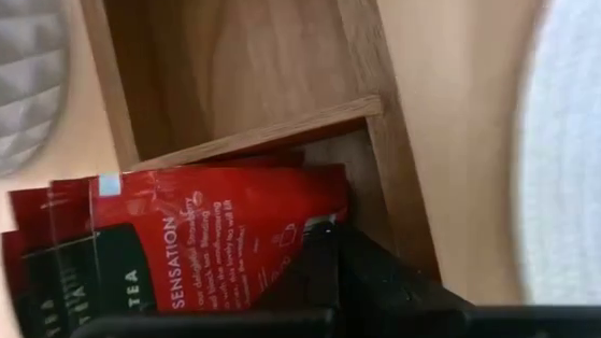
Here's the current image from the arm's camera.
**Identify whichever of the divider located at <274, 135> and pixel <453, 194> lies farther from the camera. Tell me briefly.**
Pixel <453, 194>, by depth.

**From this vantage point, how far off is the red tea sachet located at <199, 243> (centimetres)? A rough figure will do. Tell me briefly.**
It's about 8 cm away.

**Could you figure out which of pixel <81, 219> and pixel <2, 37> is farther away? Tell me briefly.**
I think pixel <2, 37>.

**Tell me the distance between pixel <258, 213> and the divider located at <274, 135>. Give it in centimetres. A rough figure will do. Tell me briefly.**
~2 cm

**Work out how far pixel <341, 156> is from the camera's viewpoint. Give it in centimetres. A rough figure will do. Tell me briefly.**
11 cm from the camera.

